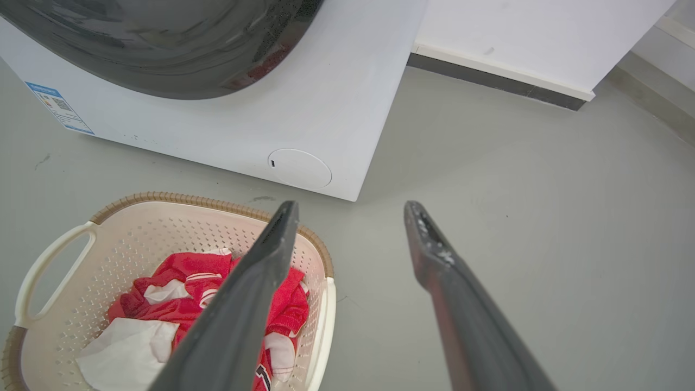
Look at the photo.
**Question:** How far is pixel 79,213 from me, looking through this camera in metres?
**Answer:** The z-distance from the camera to pixel 79,213 is 0.462 m.

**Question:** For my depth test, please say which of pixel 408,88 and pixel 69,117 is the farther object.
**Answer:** Seen from the camera, of pixel 408,88 and pixel 69,117 the further one is pixel 408,88.

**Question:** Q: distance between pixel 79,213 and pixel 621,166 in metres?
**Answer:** A string stretched from pixel 79,213 to pixel 621,166 would measure 1.299 m.

